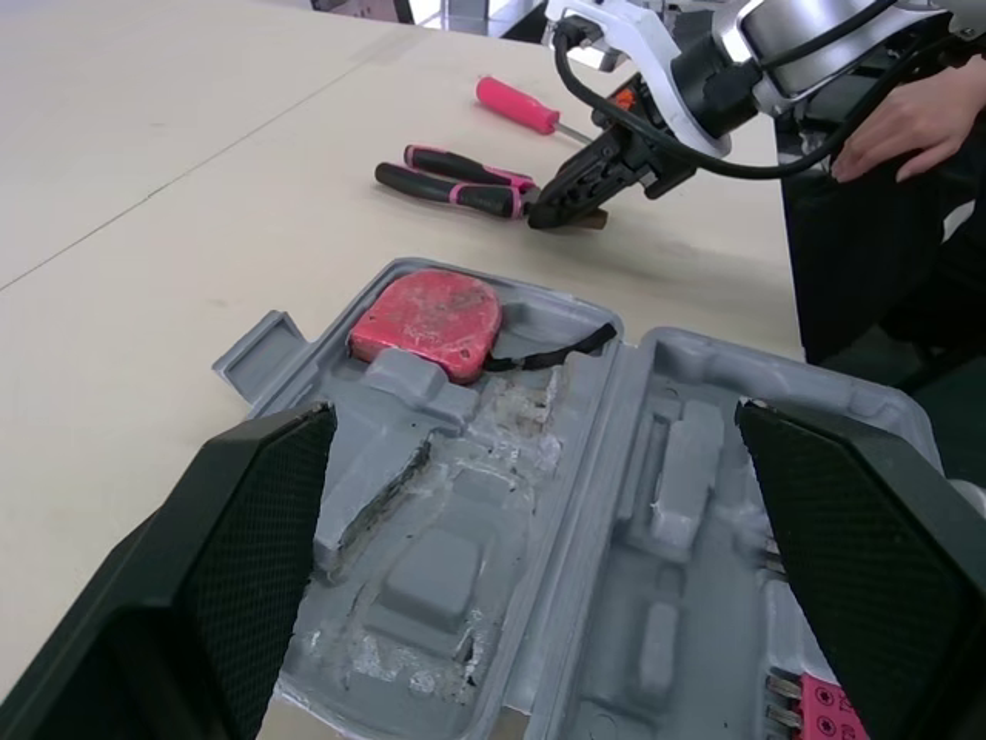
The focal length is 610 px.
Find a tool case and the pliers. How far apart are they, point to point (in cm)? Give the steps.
Tool case: pixel (580, 548), depth ≈ 19.5 cm
Pliers: pixel (467, 184), depth ≈ 39.2 cm
Difference in the image plane ≈ 18.2 cm
Depth difference = 39.2 - 19.5 = 19.7 cm
Distance = √(difference in the image plane² + depth difference²) = √(18.2² + 19.7²) = 26.8 cm
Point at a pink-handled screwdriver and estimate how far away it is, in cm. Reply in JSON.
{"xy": [498, 96], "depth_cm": 51.7}
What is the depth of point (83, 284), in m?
0.317
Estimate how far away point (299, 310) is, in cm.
31.2
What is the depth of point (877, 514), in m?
0.066
